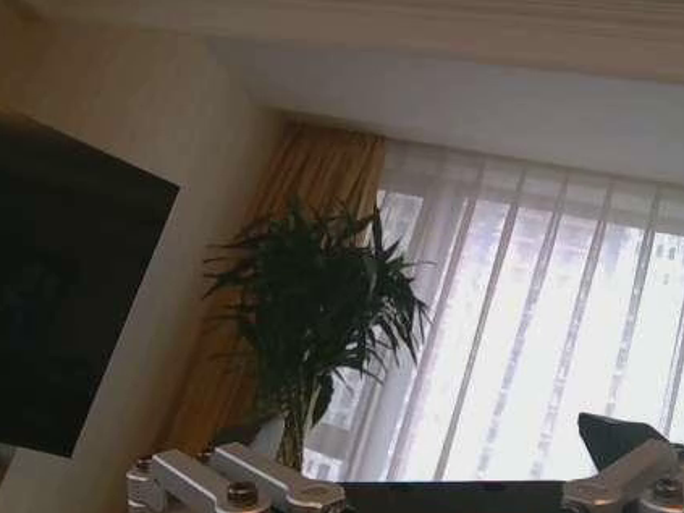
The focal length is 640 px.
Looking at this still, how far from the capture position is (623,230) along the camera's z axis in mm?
2542

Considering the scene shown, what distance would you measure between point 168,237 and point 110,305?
1.679ft

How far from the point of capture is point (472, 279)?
8.860ft

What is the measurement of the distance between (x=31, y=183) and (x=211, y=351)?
3.561 ft

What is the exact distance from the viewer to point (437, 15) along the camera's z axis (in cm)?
209.8

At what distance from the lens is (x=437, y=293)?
274.4cm

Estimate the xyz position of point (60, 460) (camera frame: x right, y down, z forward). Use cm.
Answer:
(-99.7, 72.7, 232.9)

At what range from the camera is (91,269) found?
82.04 inches

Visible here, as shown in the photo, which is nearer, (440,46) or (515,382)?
(440,46)

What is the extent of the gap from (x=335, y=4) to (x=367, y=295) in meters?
1.034

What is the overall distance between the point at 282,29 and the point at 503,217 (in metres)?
1.193

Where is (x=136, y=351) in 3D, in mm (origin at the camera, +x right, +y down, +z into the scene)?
(-795, 374, 2546)

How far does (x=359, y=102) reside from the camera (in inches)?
101.83

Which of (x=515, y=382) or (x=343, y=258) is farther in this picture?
(x=515, y=382)

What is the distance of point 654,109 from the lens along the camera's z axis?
1936 mm

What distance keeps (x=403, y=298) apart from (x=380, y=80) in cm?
81.8

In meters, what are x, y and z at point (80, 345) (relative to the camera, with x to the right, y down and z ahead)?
(-0.812, 0.279, 2.053)

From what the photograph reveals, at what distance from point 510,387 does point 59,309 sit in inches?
64.59

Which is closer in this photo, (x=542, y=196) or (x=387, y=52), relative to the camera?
(x=387, y=52)

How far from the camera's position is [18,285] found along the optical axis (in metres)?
1.985

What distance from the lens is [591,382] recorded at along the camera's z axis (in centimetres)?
238.4
